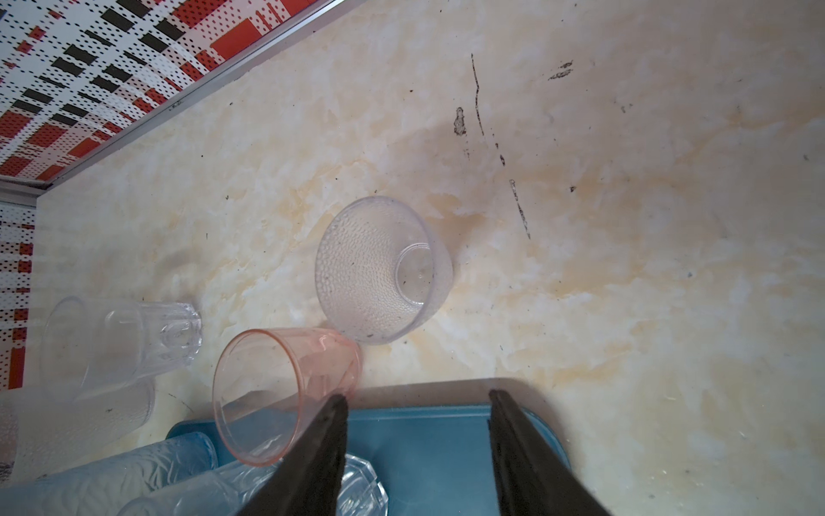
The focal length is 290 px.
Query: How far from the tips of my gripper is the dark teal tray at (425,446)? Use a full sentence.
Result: The straight-line distance between the gripper tips and the dark teal tray at (425,446) is 13.7cm.
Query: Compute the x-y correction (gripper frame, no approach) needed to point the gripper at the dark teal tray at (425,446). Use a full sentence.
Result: Aligning the claw with the dark teal tray at (425,446) in gripper coordinates takes 0.7cm to the right and 12.0cm down.
